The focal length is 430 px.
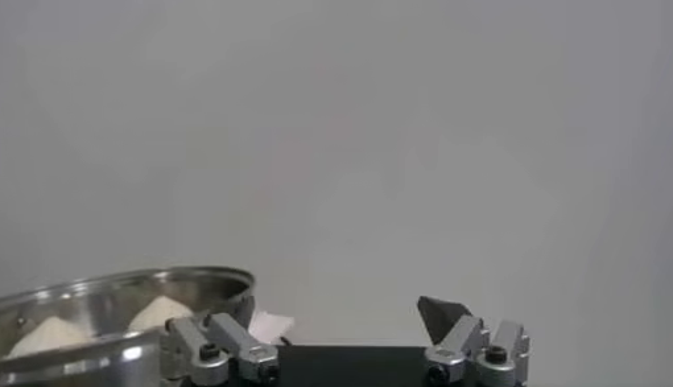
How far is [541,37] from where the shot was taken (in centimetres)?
50.0

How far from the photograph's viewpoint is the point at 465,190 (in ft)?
1.82

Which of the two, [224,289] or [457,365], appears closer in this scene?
[457,365]

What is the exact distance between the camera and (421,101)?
21.26 inches

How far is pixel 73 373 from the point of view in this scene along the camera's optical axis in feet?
0.87

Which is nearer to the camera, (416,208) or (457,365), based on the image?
(457,365)

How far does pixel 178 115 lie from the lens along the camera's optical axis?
578 mm

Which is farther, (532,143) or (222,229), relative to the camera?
(222,229)

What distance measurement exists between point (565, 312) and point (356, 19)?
17.76 inches

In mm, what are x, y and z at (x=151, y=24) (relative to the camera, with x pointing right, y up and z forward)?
(-239, 217, 548)

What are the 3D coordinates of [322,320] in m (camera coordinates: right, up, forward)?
(-0.020, -0.181, 0.615)

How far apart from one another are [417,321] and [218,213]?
1.033 ft

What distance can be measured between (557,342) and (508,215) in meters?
0.18

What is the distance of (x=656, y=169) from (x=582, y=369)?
0.873 feet

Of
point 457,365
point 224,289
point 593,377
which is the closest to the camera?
point 457,365

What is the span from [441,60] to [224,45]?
27.0 cm

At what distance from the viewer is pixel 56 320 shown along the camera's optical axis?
430mm

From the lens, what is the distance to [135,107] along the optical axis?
0.58 m

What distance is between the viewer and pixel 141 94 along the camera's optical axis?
0.58 metres

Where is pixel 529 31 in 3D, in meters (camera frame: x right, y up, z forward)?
(0.218, 0.183, 0.500)

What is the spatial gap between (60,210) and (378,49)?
1.661 ft

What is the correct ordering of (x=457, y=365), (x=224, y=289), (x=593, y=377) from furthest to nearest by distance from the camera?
(x=593, y=377) → (x=224, y=289) → (x=457, y=365)

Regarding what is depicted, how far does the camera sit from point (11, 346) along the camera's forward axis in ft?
1.46
